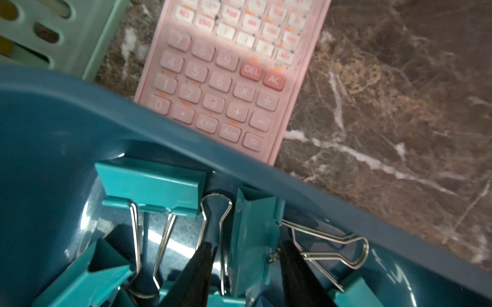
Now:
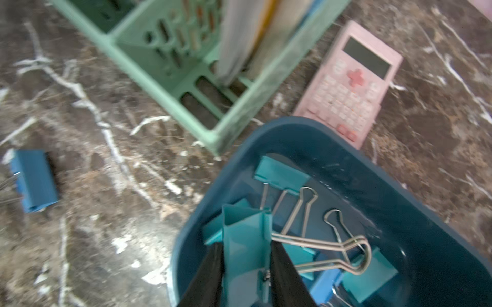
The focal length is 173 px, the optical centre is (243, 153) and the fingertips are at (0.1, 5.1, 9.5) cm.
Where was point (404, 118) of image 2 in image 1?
[393, 13]
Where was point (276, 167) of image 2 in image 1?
[135, 178]
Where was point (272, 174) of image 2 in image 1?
[137, 191]
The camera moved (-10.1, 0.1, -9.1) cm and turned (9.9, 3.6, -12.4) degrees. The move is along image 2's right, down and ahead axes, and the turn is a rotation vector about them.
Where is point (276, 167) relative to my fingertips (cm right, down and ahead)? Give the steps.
Same point in image 1: (135, 178)
Lens distortion: small
Without the rotation = (135, 178) rotated by (-9.9, -3.6, 12.4) degrees = (109, 184)
Disparity in x = 109 - 276 = -167 px
Pixels from centre = 109 - 243 = -134 px
Depth = (focal length * move right - pixels from centre * move ahead) / disparity = (173 * (-10.1) - (-134) * (-9.1)) / (-167) = (-1747.3 - 1219.4) / (-167) = -2966.7 / (-167) = 17.8 cm
Right of the camera ~ 3.3 cm
Down from the camera ~ 1.3 cm
From the fingertips = (right, down, depth) - fingertips = (3.3, 1.3, 17.8) - (0.1, 5.1, 9.5) = (3.2, -3.8, 8.3) cm
Would closing now pinch that exact spot? no
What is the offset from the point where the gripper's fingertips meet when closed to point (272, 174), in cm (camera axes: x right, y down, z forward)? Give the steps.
Same point in image 1: (137, 191)
Lens distortion: small
Without the rotation = (137, 191) rotated by (-9.9, -3.6, 12.4) degrees = (107, 198)
Disparity in x = 107 - 272 = -165 px
Pixels from centre = 107 - 243 = -136 px
Depth = (focal length * move right - pixels from centre * move ahead) / disparity = (173 * (-10.1) - (-136) * (-9.1)) / (-165) = (-1747.3 - 1237.6) / (-165) = -2984.9 / (-165) = 18.1 cm
Right of the camera ~ 3.0 cm
Down from the camera ~ 2.0 cm
From the fingertips = (right, down, depth) - fingertips = (3.0, 2.0, 18.1) - (0.1, 5.1, 9.5) = (2.9, -3.1, 8.6) cm
Would closing now pinch that exact spot? no
